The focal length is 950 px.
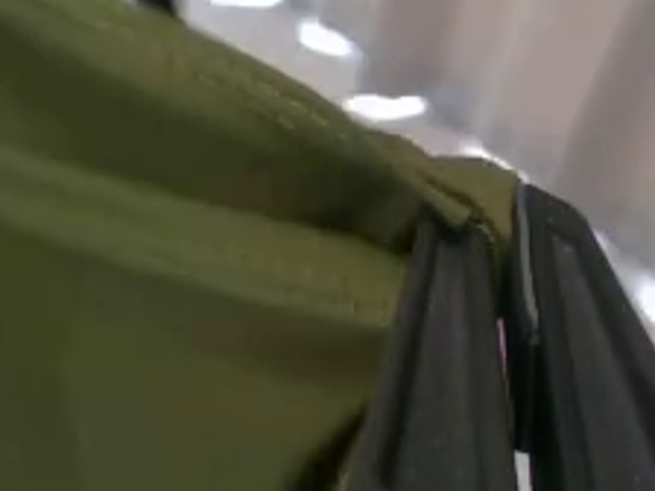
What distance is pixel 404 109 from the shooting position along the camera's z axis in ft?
5.491

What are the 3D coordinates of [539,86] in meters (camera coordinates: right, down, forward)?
(0.339, -0.253, 1.470)

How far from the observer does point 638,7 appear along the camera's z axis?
4.052 ft

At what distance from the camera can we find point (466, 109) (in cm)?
162.0

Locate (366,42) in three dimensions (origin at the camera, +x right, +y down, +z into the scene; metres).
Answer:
(0.073, -0.347, 1.611)

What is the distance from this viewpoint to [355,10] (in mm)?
1713

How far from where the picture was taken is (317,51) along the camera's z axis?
1.768 meters

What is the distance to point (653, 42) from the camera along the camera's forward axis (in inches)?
49.52

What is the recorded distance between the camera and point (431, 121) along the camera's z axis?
5.470 ft

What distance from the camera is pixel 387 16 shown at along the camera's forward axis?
61.99 inches

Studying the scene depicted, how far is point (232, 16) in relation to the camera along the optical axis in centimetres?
180.7
